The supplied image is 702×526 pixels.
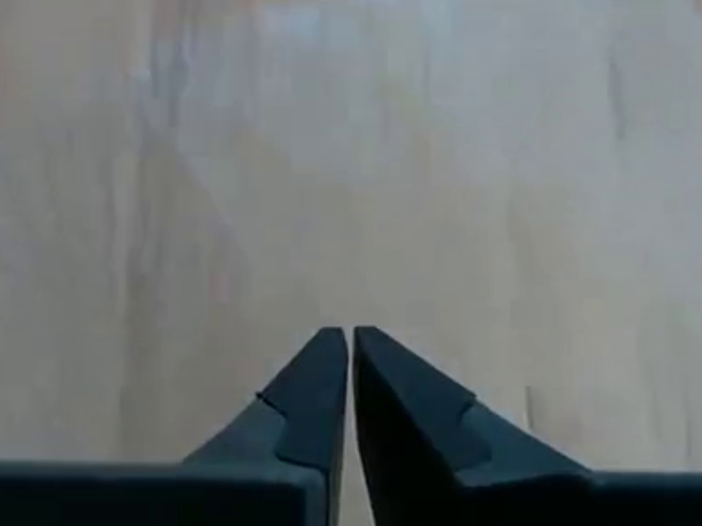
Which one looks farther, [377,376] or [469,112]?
[469,112]

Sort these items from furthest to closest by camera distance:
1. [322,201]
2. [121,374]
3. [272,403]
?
1. [322,201]
2. [121,374]
3. [272,403]

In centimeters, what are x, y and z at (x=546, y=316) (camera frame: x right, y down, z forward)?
(6.3, 1.8, 19.6)

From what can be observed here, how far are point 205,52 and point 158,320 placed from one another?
0.093 m

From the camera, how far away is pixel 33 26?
18.5 centimetres

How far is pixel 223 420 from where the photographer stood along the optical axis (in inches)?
6.72

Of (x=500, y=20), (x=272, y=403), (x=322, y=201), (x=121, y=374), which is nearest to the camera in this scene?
(x=272, y=403)

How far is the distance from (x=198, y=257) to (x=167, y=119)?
0.048m

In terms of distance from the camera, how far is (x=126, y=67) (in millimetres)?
188

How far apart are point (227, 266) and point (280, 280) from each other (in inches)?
0.69

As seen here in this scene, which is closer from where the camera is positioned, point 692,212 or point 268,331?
point 268,331

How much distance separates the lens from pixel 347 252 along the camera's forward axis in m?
0.189

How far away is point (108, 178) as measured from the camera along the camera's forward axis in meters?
0.179

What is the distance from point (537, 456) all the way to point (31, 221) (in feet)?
0.541

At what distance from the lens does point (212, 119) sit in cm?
19.0

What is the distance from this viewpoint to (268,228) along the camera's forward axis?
185 millimetres

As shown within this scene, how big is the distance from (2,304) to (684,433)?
8.57 inches

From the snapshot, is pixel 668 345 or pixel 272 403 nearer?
pixel 272 403

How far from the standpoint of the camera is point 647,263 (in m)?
0.207

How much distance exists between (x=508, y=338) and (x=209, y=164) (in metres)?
0.112

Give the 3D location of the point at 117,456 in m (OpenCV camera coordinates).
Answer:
(-0.068, 0.056, 0.163)

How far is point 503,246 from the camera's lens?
19.9 cm

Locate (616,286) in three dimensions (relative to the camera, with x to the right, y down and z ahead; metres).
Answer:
(0.088, 0.008, 0.203)
